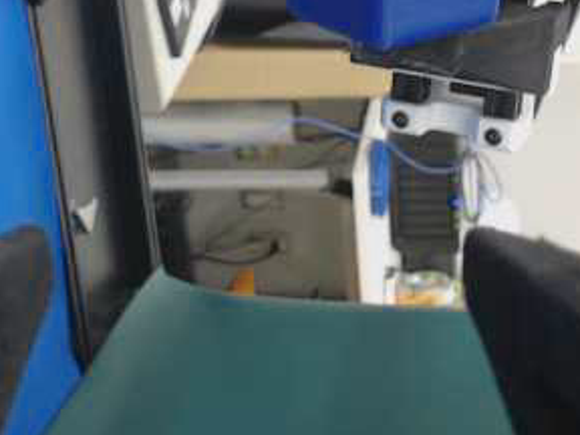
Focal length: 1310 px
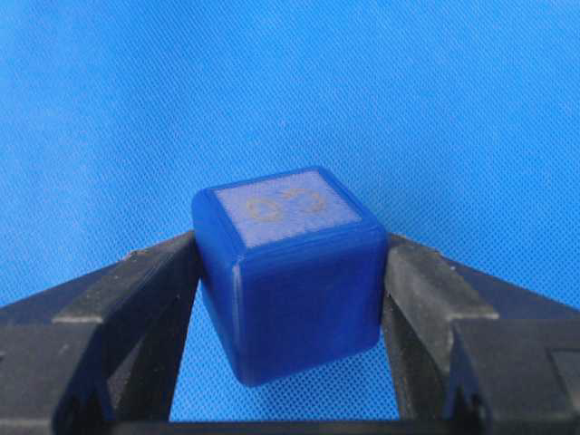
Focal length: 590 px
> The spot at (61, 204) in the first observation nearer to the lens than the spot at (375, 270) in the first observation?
yes
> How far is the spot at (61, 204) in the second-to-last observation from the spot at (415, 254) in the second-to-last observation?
I'd say 1.70 meters.
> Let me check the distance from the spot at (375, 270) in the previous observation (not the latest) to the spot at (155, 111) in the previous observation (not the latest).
Just about 1.32 meters.
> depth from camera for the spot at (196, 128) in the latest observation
Around 0.22 meters.
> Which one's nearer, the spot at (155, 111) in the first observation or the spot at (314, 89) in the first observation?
That would be the spot at (155, 111) in the first observation.
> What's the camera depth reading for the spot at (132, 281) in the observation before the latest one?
That's 0.99 meters.
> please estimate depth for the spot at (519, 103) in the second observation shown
Roughly 0.22 meters from the viewpoint.
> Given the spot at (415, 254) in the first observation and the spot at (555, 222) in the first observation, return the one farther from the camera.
The more distant is the spot at (555, 222) in the first observation.
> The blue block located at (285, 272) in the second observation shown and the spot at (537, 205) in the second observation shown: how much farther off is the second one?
By about 0.08 meters.
